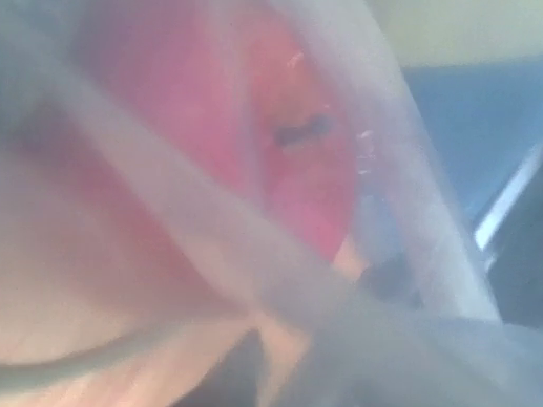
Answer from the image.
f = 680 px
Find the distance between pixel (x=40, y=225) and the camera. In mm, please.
198 millimeters
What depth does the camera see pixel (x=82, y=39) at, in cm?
18.0 centimeters
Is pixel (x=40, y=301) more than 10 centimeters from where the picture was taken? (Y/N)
Y
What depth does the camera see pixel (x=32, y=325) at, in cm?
20.7 centimeters
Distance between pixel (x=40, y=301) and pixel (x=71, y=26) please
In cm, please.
8.1 centimeters
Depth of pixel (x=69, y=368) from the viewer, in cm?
21.7 centimeters
